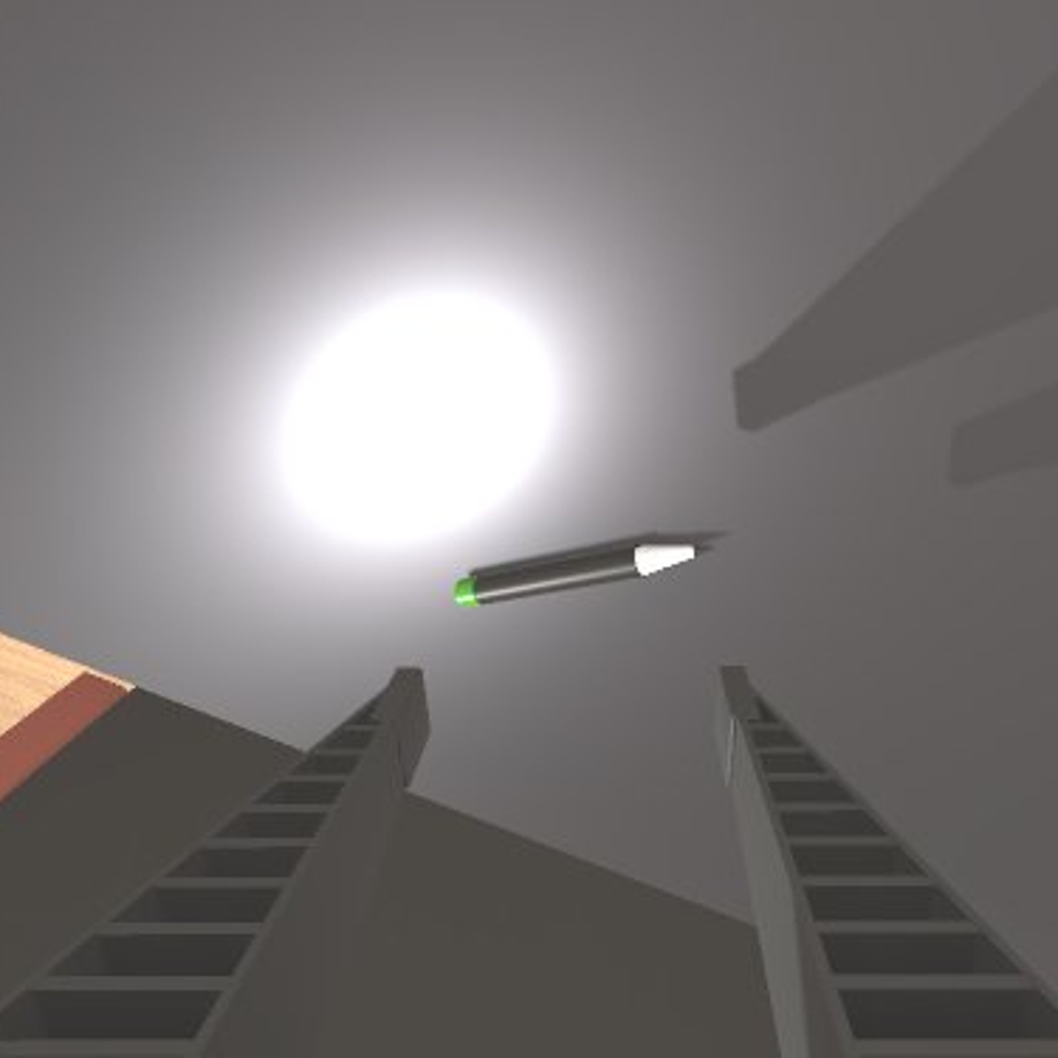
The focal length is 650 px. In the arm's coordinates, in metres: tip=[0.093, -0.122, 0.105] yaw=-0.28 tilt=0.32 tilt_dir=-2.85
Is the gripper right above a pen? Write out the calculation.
Pen: pixel (571, 574)
Where the gripper would land: (648, 519)
Gap right in the picture ≈ -0.024 m
Gap up in the picture ≈ -0.018 m
Picture right, in the arm's axes = (cos(yaw), sin(yaw)) = (cos(-0.28), sin(-0.28)) = (0.961, -0.276)
Picture up, in the arm's axes = (-sin(yaw), cos(yaw)) = (0.276, 0.961)
Move = gap right * picture right + gap up * picture up = -0.024 * (0.961, -0.276) + (-0.018) * (0.276, 0.961) = (-0.028, -0.011) m
Target = tip + move = (0.093, -0.122) + (-0.028, -0.011) = (0.065, -0.133) m
Distance to move = sqrt((-0.028)^2 + (-0.011)^2) = 0.030 m
Lined up (within 0.02 m)? 0.030 >= 0.02, so no
